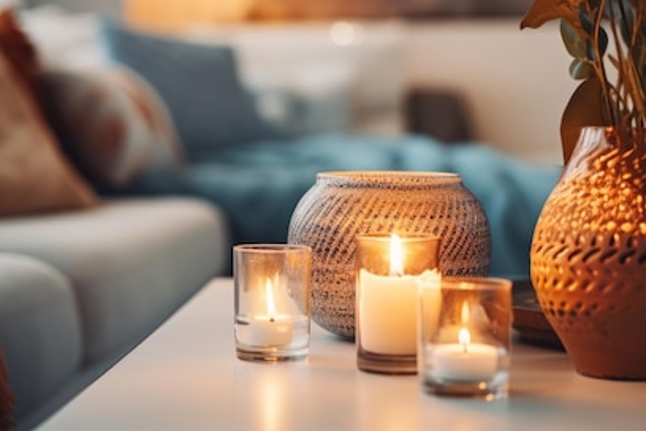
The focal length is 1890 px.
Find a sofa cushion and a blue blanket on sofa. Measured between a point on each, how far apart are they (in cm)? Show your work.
Sofa cushion: pixel (100, 257), depth ≈ 263.7 cm
Blue blanket on sofa: pixel (296, 168), depth ≈ 360.8 cm
Difference across the image ≈ 30.3 cm
Depth difference = 360.8 − 263.7 = 97.1 cm
Total distance = √(difference across the image² + depth difference²) = √(30.3² + 97.1²) = 101.7 cm
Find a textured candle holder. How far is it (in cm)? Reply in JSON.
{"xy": [383, 213], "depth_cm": 189.0}
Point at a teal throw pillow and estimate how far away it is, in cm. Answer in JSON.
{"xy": [192, 86], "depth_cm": 402.2}
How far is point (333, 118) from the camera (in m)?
4.246
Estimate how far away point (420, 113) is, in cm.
462.2
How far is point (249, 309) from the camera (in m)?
1.867
